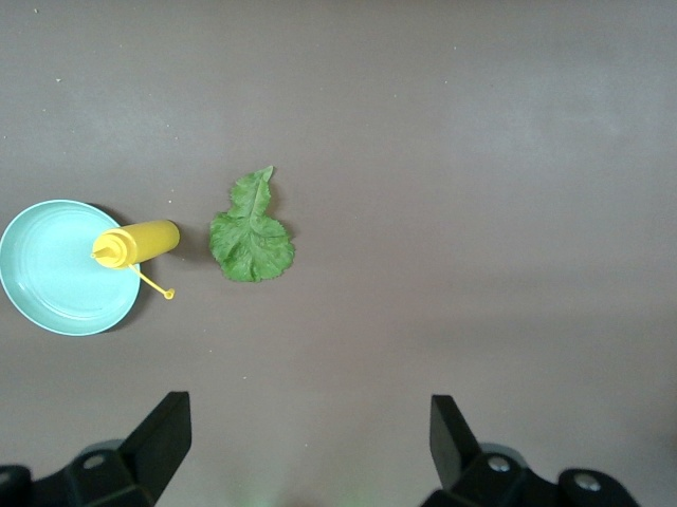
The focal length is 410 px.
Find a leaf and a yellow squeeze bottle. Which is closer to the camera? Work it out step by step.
Leaf: at (252, 248), depth ≈ 59.7 cm
Yellow squeeze bottle: at (121, 247), depth ≈ 45.0 cm
Depths: 45.0 < 59.7
Closer: yellow squeeze bottle
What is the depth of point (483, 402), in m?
0.66
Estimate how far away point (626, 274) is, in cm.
62.5
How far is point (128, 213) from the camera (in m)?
0.59
